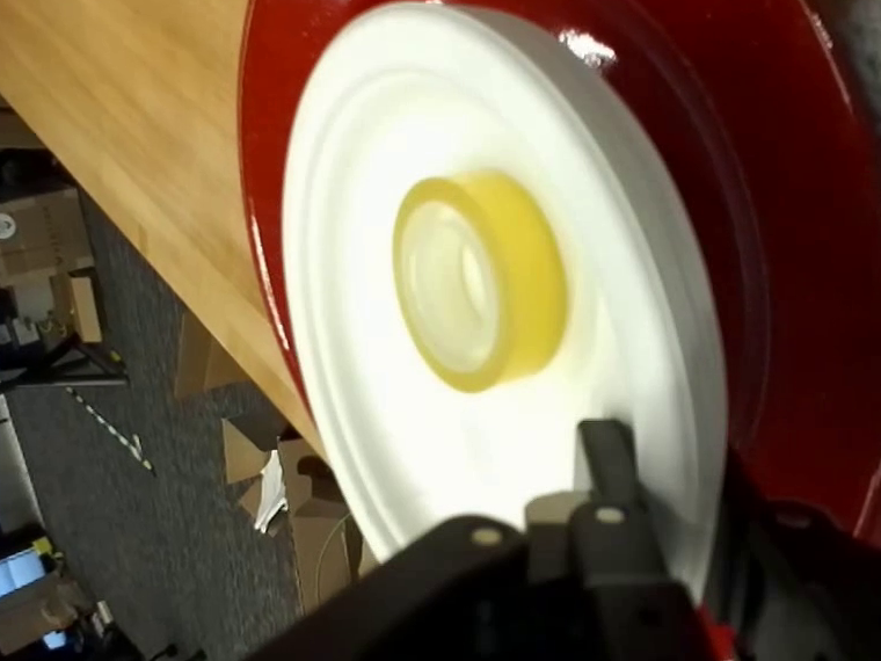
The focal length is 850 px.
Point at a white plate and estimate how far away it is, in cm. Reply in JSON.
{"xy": [420, 103], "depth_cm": 18.5}
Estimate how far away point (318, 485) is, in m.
2.112
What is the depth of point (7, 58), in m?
0.616
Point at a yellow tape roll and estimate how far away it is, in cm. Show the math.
Position in the image: (477, 260)
Edge pixels: (449, 177), (509, 380)
Size in the image = sqrt((509 - 449)**2 + (380 - 177)**2) = 212 px
Real size ~ 4.6 cm
Distance = focal length * real size / size in the image = 850 * 4.6 / 212 = 18.4 cm
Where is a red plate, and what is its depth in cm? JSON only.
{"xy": [703, 40], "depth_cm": 18.6}
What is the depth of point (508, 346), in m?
0.183
